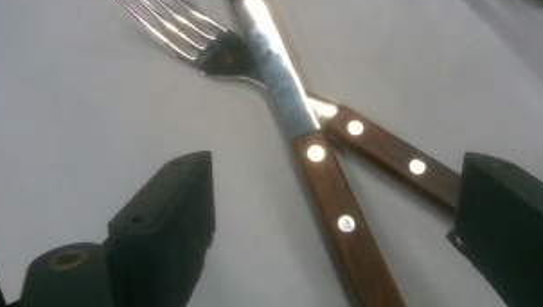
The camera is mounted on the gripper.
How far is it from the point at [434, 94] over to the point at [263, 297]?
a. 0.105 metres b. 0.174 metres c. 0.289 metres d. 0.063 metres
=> a
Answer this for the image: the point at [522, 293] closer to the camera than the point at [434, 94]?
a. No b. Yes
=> b
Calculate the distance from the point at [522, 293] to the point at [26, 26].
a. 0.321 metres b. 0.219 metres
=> b
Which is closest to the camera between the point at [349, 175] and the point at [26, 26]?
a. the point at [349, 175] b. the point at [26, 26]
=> a
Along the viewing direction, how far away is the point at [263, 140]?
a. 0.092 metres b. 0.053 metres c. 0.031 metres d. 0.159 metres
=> d
